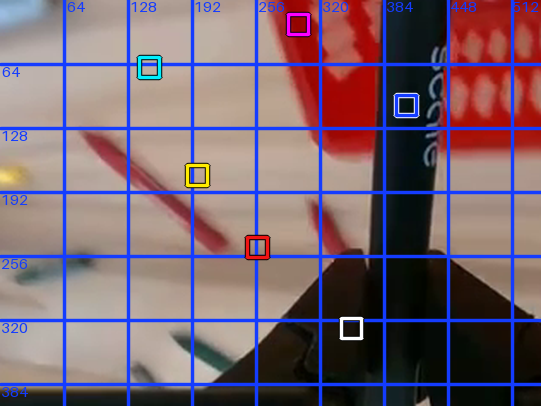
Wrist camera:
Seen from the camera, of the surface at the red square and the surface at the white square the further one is the surface at the red square.
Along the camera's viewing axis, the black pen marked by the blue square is 3.1 inches out.
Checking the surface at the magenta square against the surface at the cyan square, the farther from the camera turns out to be the surface at the cyan square.
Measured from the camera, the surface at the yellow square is 10.4 inches away.
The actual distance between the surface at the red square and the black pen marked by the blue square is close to 7.9 inches.
